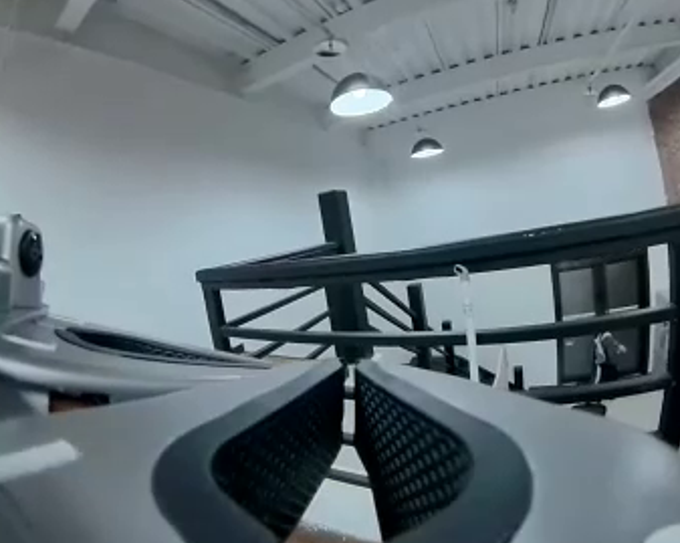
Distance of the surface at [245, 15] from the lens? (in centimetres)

Maybe 204.4 centimetres.

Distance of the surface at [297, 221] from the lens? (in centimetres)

Maybe 376.7 centimetres.

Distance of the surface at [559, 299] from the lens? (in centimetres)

Maybe 502.2 centimetres.

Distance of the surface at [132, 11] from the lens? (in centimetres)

Maybe 161.5 centimetres.

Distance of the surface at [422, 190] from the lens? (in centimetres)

Maybe 557.1 centimetres.

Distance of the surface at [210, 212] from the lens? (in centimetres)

Maybe 267.9 centimetres.

